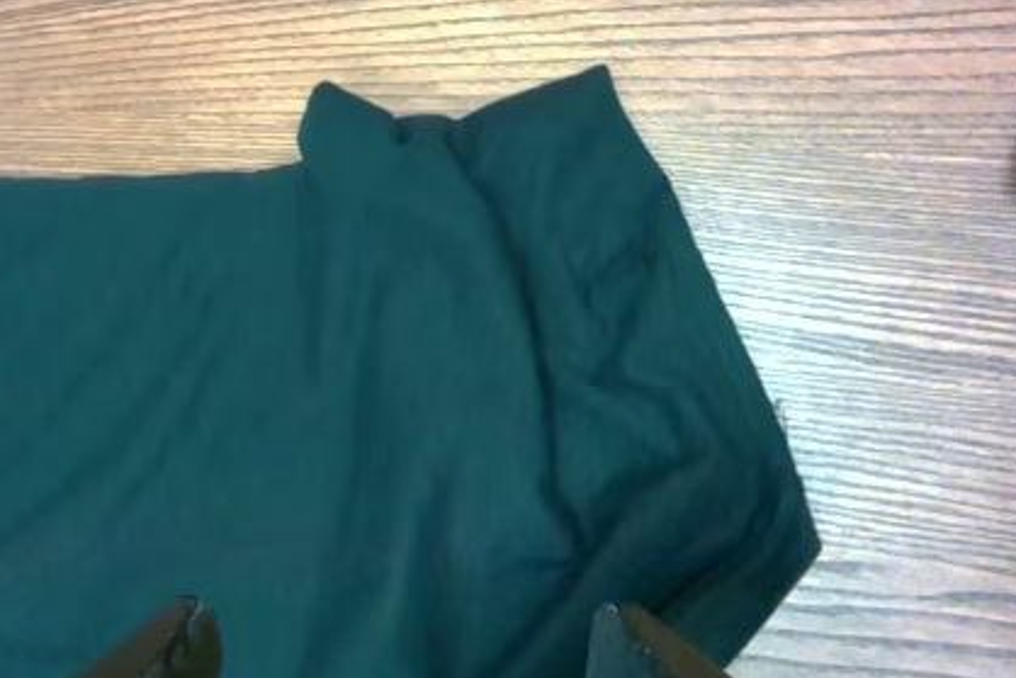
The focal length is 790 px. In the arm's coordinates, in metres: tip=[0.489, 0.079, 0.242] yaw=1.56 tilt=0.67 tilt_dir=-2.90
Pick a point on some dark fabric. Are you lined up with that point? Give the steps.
Dark fabric: pixel (341, 392)
Going straight down, the gripper lands at: (517, 562)
Offset right in the image ≈ -0.078 m
Offset up in the image ≈ 0.074 m
Image right, in the arm's axes = (cos(yaw), sin(yaw)) = (cos(1.56), sin(1.56)) = (0.011, 1.000)
Image up, in the arm's axes = (-sin(yaw), cos(yaw)) = (-1.000, 0.011)
Move = offset right × image right + offset up × image up = -0.078 × (0.011, 1.000) + 0.074 × (-1.000, 0.011) = (-0.075, -0.077) m
New position = tip + move = (0.489, 0.079) + (-0.075, -0.077) = (0.414, 0.002) m
Length of the move = √((-0.075)² + (-0.077)²) = 0.107 m
Lined up (within 0.02 m)? 0.107 ≥ 0.02, so no
